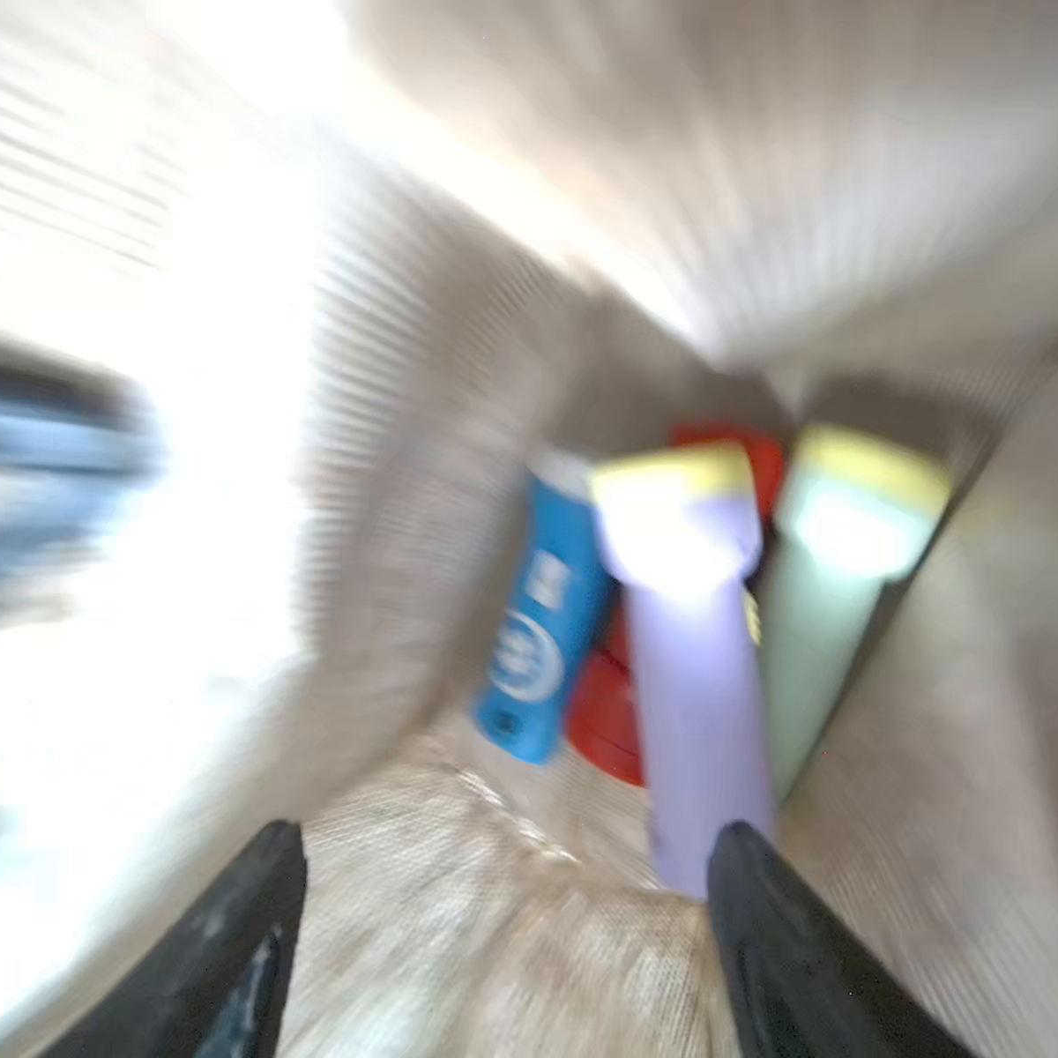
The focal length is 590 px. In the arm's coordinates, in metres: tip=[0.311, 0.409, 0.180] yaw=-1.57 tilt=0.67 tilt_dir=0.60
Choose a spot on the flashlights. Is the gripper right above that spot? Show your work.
Flashlights: pixel (691, 659)
Where the gripper would land: (641, 729)
Offset right in the picture ~ 0.015 m
Offset up in the picture ~ 0.021 m
Picture right, in the arm's axes = (cos(yaw), sin(yaw)) = (cos(-1.57), sin(-1.57)) = (0.001, -1.000)
Picture up, in the arm's axes = (-sin(yaw), cos(yaw)) = (1.000, 0.001)
Move = offset right * picture right + offset up * picture up = 0.015 * (0.001, -1.000) + 0.021 * (1.000, 0.001) = (0.021, -0.015) m
Target = tip + move = (0.311, 0.409) + (0.021, -0.015) = (0.332, 0.394) m
Distance to move = sqrt(0.021**2 + (-0.015)**2) = 0.026 m
Lined up (within 0.02 m)? 0.026 >= 0.02, so no
